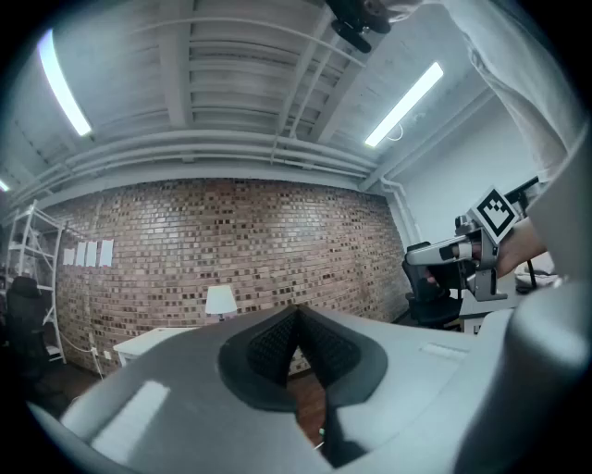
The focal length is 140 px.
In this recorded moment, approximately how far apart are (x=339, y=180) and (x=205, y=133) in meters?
2.065

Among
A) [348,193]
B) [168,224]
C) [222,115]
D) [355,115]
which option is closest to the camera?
[168,224]

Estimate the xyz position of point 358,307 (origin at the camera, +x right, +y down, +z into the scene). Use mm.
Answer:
(817, 924, 1619)

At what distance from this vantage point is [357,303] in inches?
64.41

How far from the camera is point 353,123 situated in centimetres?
167.6

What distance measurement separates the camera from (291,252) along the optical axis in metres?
1.557

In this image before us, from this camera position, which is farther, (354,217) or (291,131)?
(354,217)

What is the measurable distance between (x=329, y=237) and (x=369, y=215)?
106.0 centimetres

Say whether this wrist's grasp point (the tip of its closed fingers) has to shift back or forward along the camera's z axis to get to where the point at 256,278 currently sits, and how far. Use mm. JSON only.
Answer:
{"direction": "forward", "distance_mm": 1224}

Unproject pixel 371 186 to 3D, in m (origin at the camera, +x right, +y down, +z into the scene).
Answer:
(1.468, -0.980, 2.434)

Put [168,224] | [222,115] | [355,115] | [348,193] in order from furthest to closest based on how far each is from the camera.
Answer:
[348,193] → [355,115] → [222,115] → [168,224]

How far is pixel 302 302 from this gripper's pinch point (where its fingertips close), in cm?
145.4

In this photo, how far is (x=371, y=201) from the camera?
8.110 ft

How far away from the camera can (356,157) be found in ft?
5.968

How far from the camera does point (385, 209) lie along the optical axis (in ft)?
8.467

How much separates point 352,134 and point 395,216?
1.860 metres

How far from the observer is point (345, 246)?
1854 millimetres

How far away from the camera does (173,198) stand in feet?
4.118

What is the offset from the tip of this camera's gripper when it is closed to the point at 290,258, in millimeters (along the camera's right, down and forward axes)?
(-60, 187, 1415)

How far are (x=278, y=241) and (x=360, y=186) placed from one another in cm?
194.9

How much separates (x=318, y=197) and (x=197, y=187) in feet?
5.239

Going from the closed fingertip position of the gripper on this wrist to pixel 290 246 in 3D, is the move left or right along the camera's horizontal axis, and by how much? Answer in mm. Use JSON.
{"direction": "left", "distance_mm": 62}

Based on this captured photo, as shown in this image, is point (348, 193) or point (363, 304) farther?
point (348, 193)

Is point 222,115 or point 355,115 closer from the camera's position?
point 222,115

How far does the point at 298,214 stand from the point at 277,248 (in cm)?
53.5

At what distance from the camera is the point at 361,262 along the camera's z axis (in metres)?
1.874

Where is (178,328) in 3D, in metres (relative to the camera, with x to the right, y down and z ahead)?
(-1.059, 0.830, 0.912)
